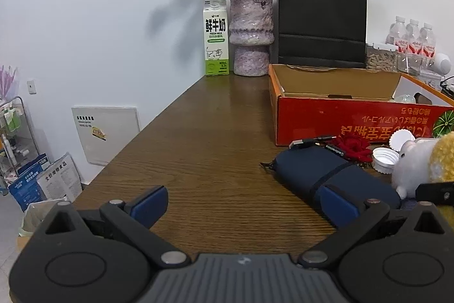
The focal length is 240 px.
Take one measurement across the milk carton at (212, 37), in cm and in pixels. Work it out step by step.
Actual size ≈ 7.2 cm
Edge pixels: (204, 38), (228, 37)
Size in the image = √((228 - 204)² + (38 - 37)²) = 24 px
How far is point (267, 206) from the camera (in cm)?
22.9
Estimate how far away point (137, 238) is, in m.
0.066
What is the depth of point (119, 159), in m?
0.306
